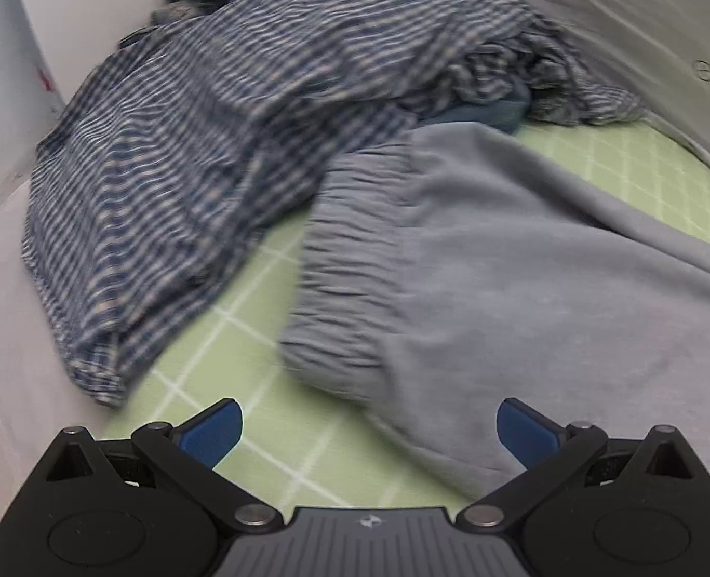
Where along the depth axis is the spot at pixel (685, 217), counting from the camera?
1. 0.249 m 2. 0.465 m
1.
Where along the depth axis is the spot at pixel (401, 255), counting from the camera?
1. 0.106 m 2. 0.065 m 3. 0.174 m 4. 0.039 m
3.
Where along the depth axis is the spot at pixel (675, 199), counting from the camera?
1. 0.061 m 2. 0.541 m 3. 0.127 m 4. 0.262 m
4.
